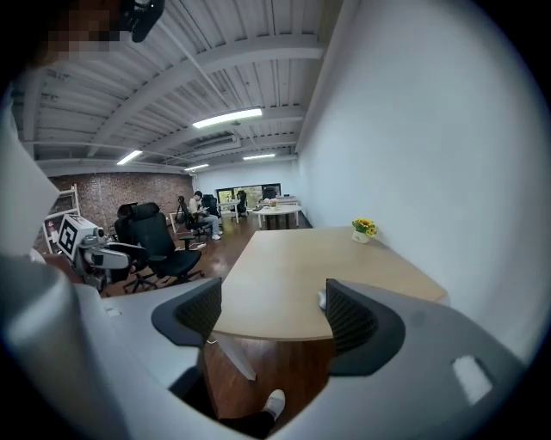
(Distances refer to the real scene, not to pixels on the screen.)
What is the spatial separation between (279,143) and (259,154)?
1187 mm

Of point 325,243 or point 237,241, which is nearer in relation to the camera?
point 325,243

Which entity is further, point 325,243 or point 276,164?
point 276,164

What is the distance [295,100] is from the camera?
7.530 feet

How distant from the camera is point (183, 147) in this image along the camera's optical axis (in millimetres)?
3824

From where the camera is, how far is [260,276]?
61.7 cm

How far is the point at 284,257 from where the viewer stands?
0.79 meters

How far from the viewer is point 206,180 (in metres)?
5.72

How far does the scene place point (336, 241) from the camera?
0.93 meters

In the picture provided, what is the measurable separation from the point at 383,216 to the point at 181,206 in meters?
3.71

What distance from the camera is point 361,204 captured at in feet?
3.53

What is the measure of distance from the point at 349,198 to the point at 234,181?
545.2 cm

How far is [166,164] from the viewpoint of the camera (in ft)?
14.21

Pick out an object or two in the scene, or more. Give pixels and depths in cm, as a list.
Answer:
- mouse [322,299]: 42.4 cm

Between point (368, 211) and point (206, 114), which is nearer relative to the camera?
point (368, 211)

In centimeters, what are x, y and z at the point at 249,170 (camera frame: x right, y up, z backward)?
(-124.9, 218.4, -566.0)

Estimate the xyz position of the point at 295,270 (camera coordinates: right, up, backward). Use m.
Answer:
(0.100, -0.272, -0.648)

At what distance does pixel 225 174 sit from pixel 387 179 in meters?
6.16
